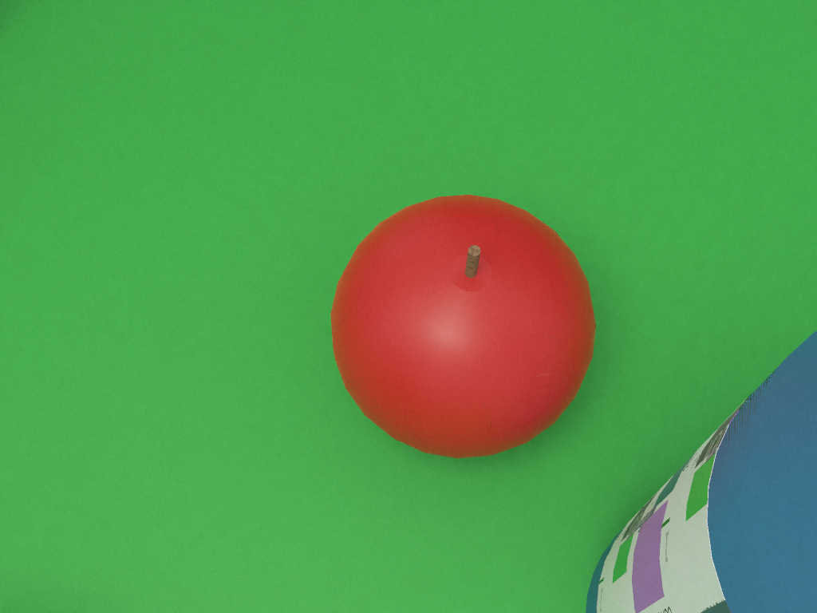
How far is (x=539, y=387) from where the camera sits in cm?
22.0

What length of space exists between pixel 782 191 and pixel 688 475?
14.9 cm

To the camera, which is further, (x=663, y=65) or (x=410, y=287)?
(x=663, y=65)

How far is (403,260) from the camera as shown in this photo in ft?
0.724

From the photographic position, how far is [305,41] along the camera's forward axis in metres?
0.311

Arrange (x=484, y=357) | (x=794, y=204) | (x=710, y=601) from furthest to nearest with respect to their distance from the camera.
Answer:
1. (x=794, y=204)
2. (x=484, y=357)
3. (x=710, y=601)

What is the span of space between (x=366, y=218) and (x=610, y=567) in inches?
4.60

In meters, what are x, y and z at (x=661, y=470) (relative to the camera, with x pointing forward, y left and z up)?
(0.258, -0.063, -0.041)

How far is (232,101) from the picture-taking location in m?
0.302

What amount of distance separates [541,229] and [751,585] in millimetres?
111

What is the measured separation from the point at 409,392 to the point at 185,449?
71mm

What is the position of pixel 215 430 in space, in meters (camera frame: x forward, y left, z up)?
(0.261, 0.049, -0.031)

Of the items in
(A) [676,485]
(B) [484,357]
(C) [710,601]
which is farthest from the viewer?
(B) [484,357]

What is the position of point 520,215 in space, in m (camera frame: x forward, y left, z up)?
(0.231, -0.025, 0.020)

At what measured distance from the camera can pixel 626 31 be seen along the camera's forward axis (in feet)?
1.032

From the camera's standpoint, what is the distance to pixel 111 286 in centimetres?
27.7

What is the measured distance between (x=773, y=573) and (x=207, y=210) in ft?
0.647

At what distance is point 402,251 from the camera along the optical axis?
0.222 meters

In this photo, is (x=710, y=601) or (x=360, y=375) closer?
(x=710, y=601)

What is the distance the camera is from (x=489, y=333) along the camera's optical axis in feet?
0.700

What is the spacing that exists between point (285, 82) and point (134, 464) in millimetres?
120

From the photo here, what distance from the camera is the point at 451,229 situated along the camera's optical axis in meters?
0.223
